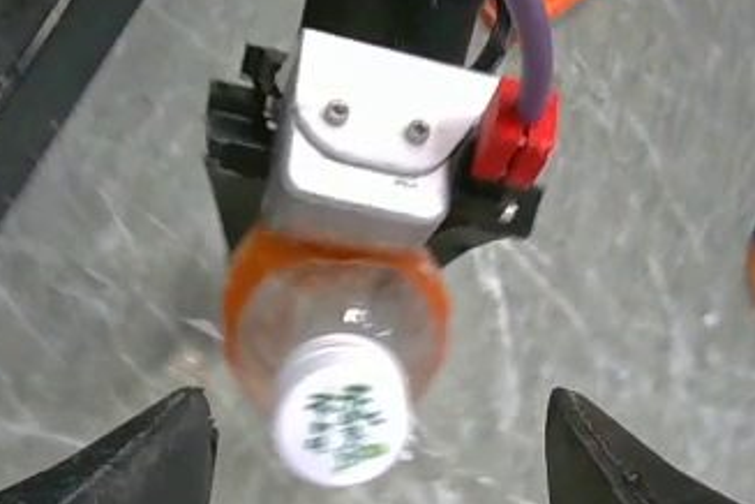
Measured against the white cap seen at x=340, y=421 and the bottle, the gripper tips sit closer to the white cap.
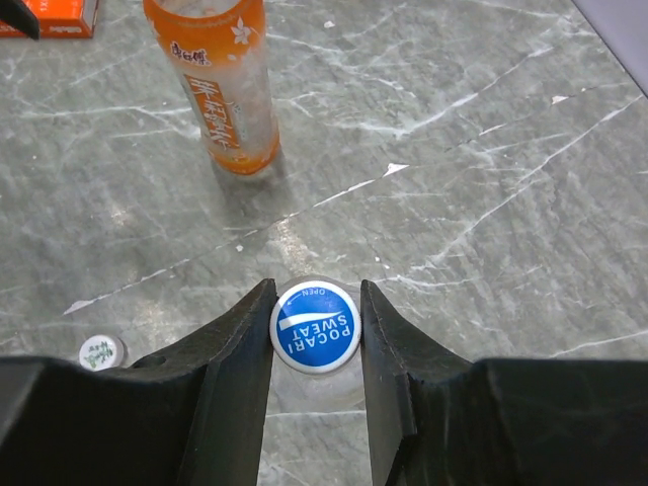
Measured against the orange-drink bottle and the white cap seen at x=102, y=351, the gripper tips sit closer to the orange-drink bottle.
